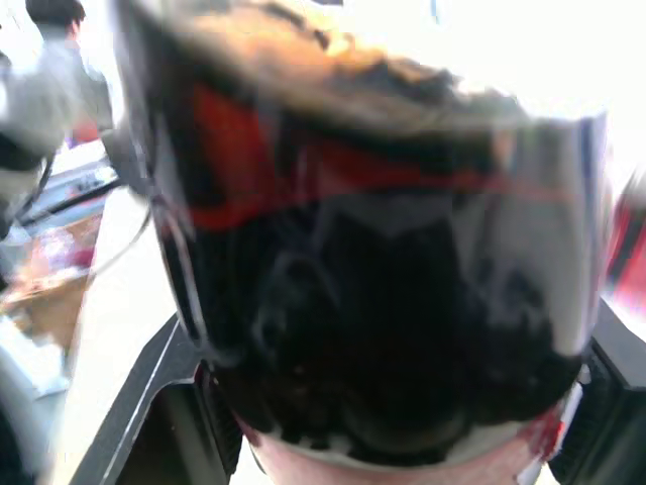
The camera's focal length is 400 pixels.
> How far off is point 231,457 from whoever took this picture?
Approx. 7.1 centimetres.
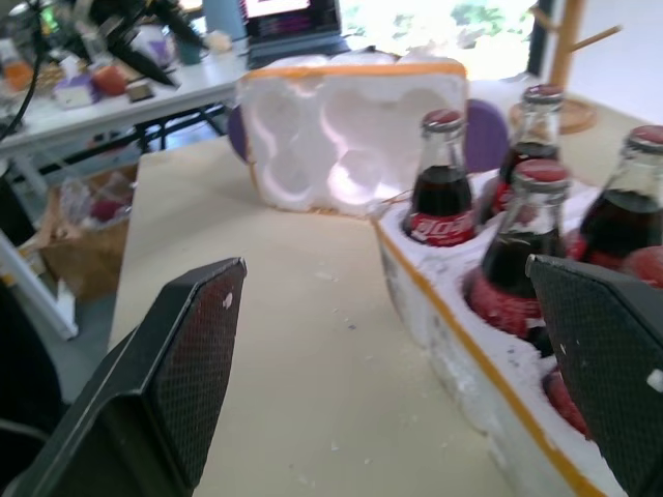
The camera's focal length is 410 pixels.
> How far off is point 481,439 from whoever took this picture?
Approx. 28.4 centimetres.
